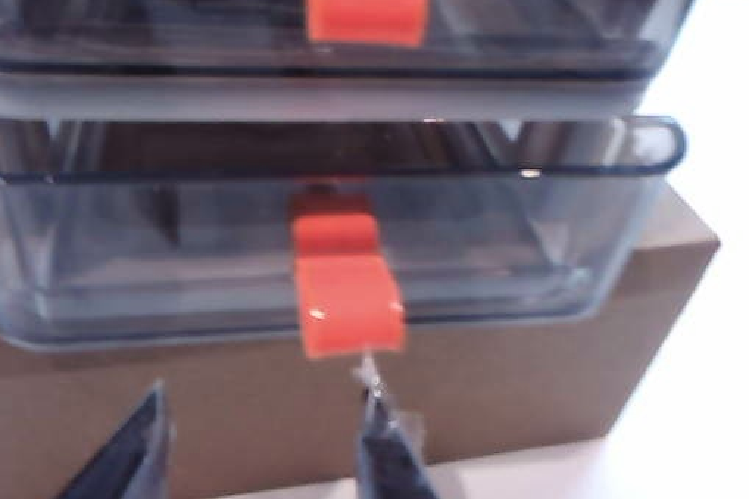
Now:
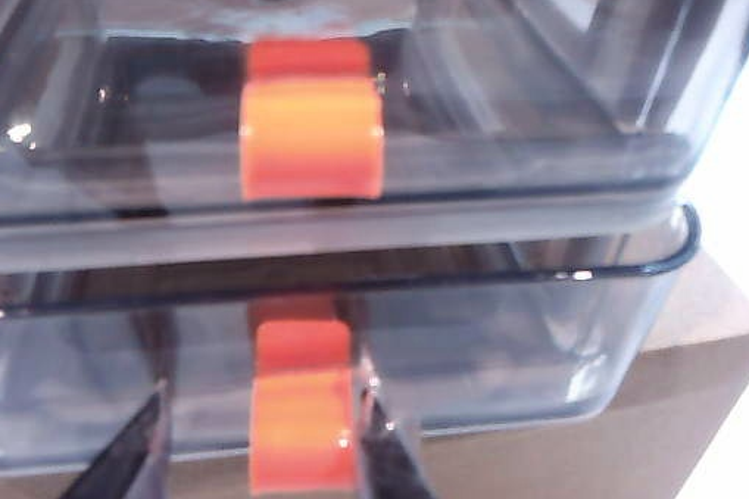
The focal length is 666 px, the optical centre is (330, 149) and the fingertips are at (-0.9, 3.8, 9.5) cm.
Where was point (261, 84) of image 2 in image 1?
out of view
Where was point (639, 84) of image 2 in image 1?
out of view
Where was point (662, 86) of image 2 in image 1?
out of view
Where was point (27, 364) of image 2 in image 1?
[74, 235]
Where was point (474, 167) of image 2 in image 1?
[483, 47]
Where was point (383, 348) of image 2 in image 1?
[395, 236]
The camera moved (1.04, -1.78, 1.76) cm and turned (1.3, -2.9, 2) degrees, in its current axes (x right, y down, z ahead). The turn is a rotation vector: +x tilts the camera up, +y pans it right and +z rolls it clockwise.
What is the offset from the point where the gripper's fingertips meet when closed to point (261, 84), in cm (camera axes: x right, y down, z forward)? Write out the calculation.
In image 1: out of view, so can't triangulate
Estimated depth ≈ 7.8 cm
Right of the camera = (x − centre x) × depth / focal length = (261 − 330) × 7.8 / 666 = -0.8 cm
Down from the camera = (y − centre y) × depth / focal length = (84 − 149) × 7.8 / 666 = -0.8 cm
Offset = (right, down, depth) − fingertips = (-0.8, -0.8, 7.8) − (-0.9, 3.8, 9.5) = (0.1, -4.6, -1.7) cm
Between the fingers? no
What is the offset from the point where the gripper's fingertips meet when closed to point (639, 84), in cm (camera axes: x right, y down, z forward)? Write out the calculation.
In image 1: out of view, so can't triangulate
Estimated depth ≈ 9.9 cm
Right of the camera = (x − centre x) × depth / focal length = (639 − 330) × 9.9 / 666 = 4.6 cm
Down from the camera = (y − centre y) × depth / focal length = (84 − 149) × 9.9 / 666 = -1.0 cm
Offset = (right, down, depth) − fingertips = (4.6, -1.0, 9.9) − (-0.9, 3.8, 9.5) = (5.5, -4.8, 0.4) cm
Between the fingers? no
